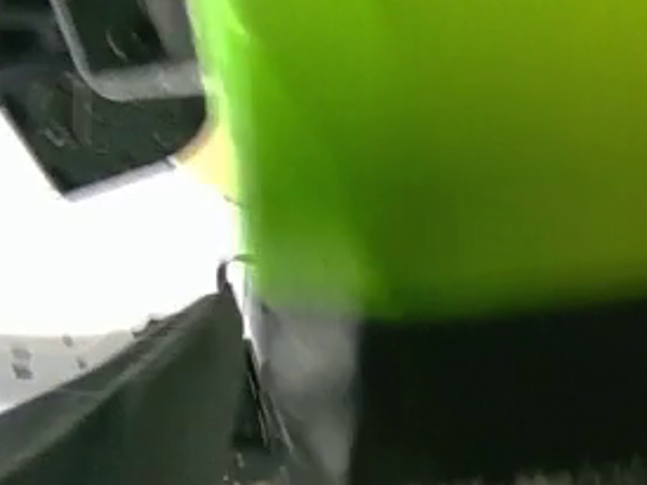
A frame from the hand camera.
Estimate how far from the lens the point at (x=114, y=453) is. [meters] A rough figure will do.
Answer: 0.10 m
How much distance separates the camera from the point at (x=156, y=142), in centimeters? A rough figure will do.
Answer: 33 cm
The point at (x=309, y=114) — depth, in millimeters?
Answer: 74 mm
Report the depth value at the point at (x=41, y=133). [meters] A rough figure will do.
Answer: 0.33 m
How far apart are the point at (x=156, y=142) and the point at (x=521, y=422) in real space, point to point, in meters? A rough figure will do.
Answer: 0.26 m
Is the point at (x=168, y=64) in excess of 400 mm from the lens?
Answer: nope
